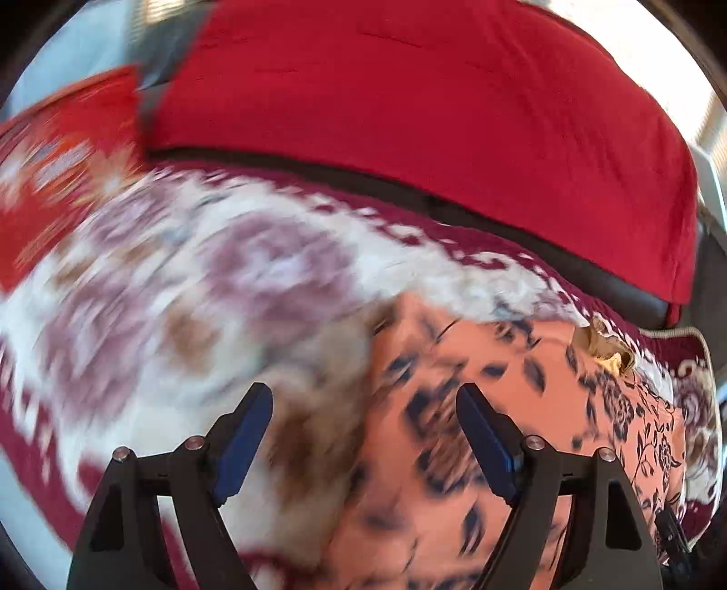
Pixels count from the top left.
Could you check if the surface at [318, 340] is closer to the camera than 30 cm? (yes/no)
Answer:
Yes
Measured from the camera, is the surface at [314, 253] farther than the surface at [524, 369]? (yes/no)
Answer:
Yes
If I'm looking through this camera, how far away is the surface at [451, 374]? Give it in centimetres.
Answer:
16.7
Estimate the distance from the camera to the surface at [262, 503]. Give it in centimetres.
Answer:
11.9
Give the 3D distance separating the surface at [318, 340] and the surface at [451, 374]. Give it in centimetres.
Answer:
9.1
Between the surface at [290, 440] and the surface at [331, 392], which is at greater depth?
Answer:
surface at [331, 392]
I need the actual distance from the surface at [314, 253] to the surface at [331, 392], not the on-screen one. Give it in centimetres.
Answer:
11.8
Let me check the distance from the surface at [290, 440] to the surface at [262, 503]. Give it in centimetres.
Answer:
4.2
